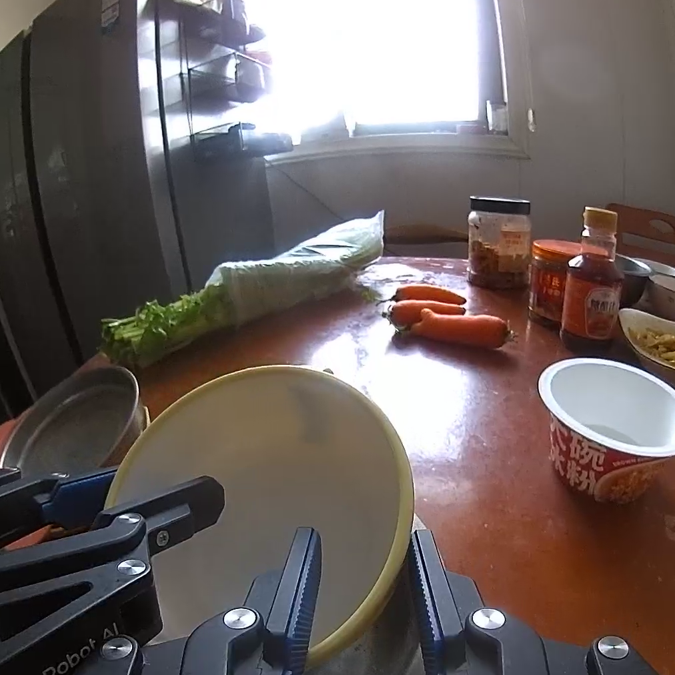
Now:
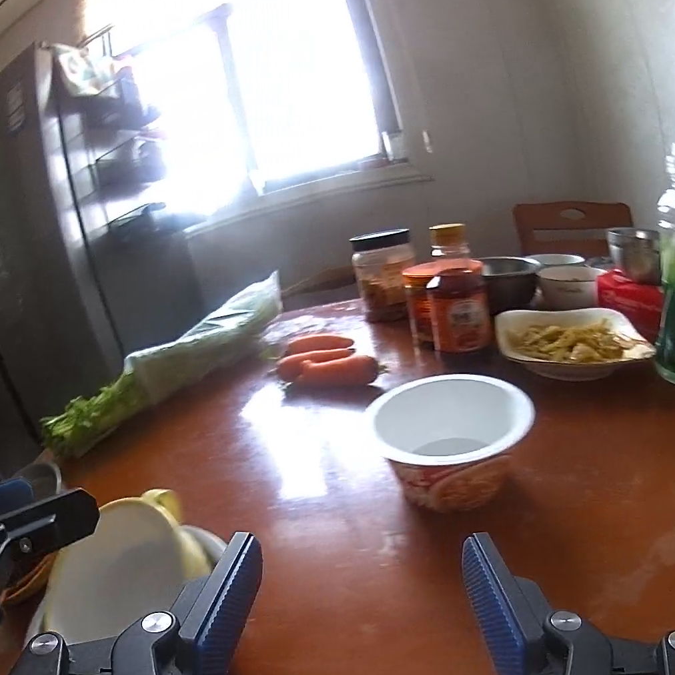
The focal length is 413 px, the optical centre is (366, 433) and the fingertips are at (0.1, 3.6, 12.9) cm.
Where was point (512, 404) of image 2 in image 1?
out of view
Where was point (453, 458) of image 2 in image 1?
[632, 448]
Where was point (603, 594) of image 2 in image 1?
out of view
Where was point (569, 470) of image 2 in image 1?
out of view
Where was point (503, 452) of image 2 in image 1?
out of view
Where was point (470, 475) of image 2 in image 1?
[645, 470]
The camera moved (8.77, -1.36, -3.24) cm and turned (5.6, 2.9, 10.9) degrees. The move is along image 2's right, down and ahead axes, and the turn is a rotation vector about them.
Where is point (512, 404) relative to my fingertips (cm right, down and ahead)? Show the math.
Same point in image 1: out of view, so can't triangulate
Depth by eye ≈ 25.8 cm
Right of the camera ≈ 9.5 cm
Down from the camera ≈ -1.9 cm
From the fingertips = (right, down, depth) - fingertips = (9.5, -1.9, 25.8) - (0.1, 3.6, 12.9) = (9.4, -5.5, 12.9) cm
Would the fingertips close on that exact spot? no
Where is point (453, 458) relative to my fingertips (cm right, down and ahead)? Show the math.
Same point in image 1: (632, 448)
Lens distortion: too large to triangulate
Depth by eye ≈ 21.8 cm
Right of the camera = (x - centre x) * depth / focal length = (453 - 366) * 21.8 / 413 = 4.6 cm
Down from the camera = (y - centre y) * depth / focal length = (458 - 433) * 21.8 / 413 = 1.3 cm
From the fingertips = (right, down, depth) - fingertips = (4.6, 1.3, 21.8) - (0.1, 3.6, 12.9) = (4.5, -2.3, 8.9) cm
Would the fingertips close on that exact spot? no
